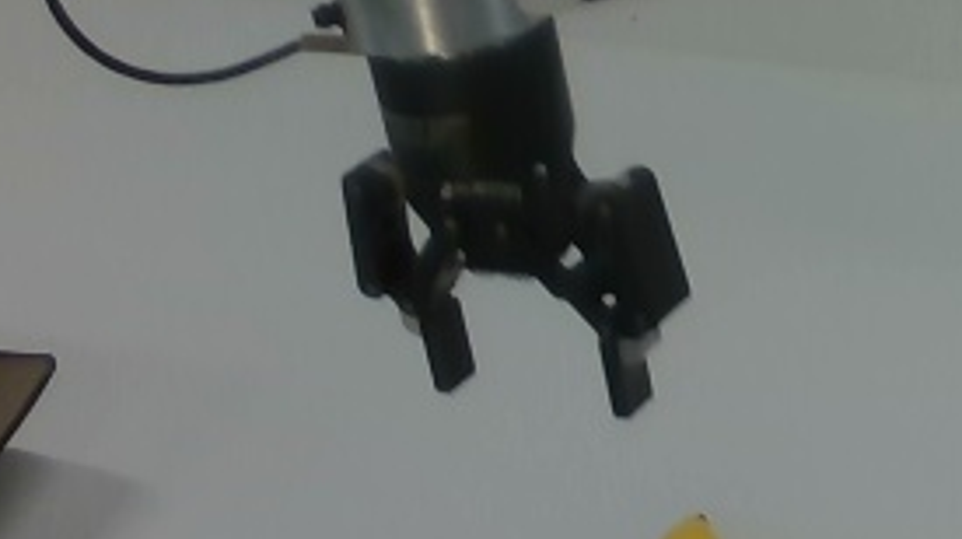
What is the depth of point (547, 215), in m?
0.83
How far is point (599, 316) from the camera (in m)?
0.84
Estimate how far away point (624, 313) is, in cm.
83.9
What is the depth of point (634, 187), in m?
0.82
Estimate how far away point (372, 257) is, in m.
0.89
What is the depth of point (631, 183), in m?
0.82
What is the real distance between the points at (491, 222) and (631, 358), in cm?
7.8
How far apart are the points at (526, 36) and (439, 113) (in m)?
0.05
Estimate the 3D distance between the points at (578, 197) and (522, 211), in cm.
2.5
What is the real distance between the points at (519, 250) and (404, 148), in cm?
6.1
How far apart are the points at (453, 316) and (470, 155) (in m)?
0.12
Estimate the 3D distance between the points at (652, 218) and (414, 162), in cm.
9.4
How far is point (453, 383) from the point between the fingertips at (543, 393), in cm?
4.3
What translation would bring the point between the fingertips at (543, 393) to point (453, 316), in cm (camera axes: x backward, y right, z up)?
-1.3, -4.0, 3.1
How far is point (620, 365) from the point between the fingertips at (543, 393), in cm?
5.4
